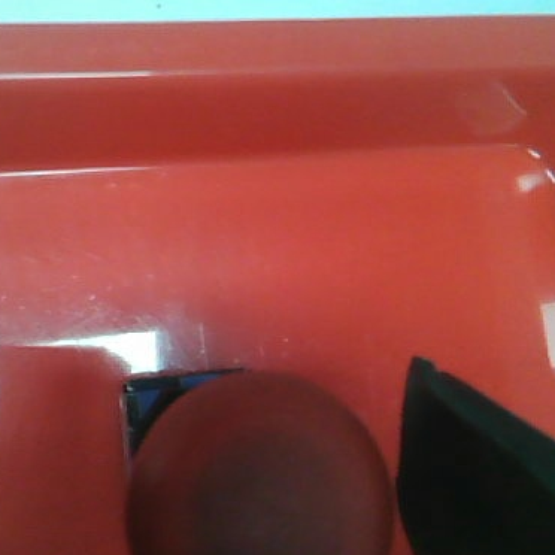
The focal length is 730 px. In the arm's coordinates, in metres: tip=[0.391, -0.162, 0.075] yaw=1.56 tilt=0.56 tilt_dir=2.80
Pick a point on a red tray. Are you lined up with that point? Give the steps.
Red tray: pixel (327, 200)
Spot straight below the gripper: (190, 465)
Error right in the picture ≈ 0.043 m
Error up in the picture ≈ 0.057 m
Picture right, in the arm's axes = (cos(yaw), sin(yaw)) = (cos(1.56), sin(1.56)) = (0.011, 1.000)
Picture up, in the arm's axes = (-sin(yaw), cos(yaw)) = (-1.000, 0.011)
Move = error right · picture right + error up · picture up = 0.043 · (0.011, 1.000) + 0.057 · (-1.000, 0.011) = (-0.057, 0.044) m
Goal = tip + move = (0.391, -0.162) + (-0.057, 0.044) = (0.334, -0.118) m
Length of the move = √((-0.057)² + 0.044²) = 0.072 m
Lined up (within 0.02 m)? 0.072 ≥ 0.02, so no
